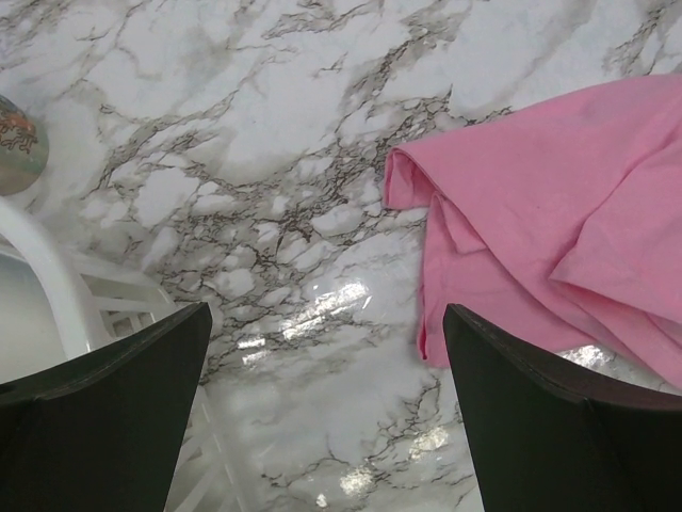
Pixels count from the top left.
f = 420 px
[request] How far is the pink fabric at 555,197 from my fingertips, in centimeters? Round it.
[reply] 22 cm
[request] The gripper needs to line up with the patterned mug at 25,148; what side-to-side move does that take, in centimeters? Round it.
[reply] 25 cm left
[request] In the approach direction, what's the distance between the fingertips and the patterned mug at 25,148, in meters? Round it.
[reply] 0.20 m
